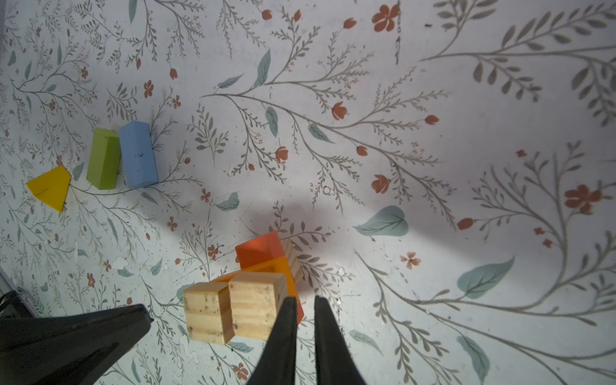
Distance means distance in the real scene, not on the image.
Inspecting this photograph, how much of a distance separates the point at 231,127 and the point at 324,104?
0.086 m

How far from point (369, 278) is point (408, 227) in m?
0.043

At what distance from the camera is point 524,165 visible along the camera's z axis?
117 mm

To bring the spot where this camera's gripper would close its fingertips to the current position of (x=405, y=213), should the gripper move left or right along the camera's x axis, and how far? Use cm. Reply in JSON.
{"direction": "right", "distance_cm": 6.5}

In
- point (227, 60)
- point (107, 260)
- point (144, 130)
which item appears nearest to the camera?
point (227, 60)

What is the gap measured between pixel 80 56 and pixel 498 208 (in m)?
0.458

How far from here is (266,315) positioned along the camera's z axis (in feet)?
0.369

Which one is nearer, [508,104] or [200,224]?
[508,104]

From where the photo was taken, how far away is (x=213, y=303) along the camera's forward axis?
0.413ft

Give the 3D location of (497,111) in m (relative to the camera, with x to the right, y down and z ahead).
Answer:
(0.107, -0.040, 0.120)

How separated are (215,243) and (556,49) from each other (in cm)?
26.0

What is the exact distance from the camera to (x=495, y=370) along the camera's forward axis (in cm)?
12.5

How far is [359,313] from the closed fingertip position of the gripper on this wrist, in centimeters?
7.8

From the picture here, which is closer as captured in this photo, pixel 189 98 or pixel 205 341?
pixel 205 341

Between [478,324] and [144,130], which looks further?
[144,130]

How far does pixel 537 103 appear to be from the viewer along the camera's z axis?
0.373 ft

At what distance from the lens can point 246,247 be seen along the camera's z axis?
151mm

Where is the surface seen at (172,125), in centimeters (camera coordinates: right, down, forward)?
(-13.5, -5.8, 21.7)

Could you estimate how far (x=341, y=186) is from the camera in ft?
0.509

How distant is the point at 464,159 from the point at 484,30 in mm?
68

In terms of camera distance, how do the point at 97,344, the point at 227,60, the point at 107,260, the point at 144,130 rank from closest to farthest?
the point at 97,344 → the point at 227,60 → the point at 144,130 → the point at 107,260

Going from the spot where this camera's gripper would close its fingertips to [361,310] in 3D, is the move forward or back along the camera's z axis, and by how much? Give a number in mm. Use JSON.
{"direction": "forward", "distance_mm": 59}

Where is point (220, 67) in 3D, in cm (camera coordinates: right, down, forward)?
(-7.6, -10.0, 19.2)

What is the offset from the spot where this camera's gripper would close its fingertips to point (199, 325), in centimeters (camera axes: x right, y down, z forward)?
(-6.4, 2.8, 3.6)

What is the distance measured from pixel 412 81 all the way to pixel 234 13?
0.157 meters

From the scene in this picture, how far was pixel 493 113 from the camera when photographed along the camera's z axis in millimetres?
121

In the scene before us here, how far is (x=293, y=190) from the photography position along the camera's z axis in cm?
16.9
